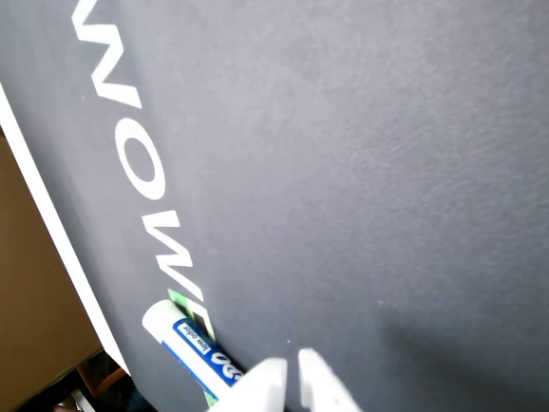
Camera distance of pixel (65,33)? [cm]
Pixel (65,33) sits about 15.7 cm away.
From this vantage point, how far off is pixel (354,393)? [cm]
Looks like 11.4 cm.
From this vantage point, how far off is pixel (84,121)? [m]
0.182 m.
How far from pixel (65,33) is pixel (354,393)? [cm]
~19.8 cm
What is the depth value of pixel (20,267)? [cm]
I'd say 43.1 cm.
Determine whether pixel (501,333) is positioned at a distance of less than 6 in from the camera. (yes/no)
Yes.
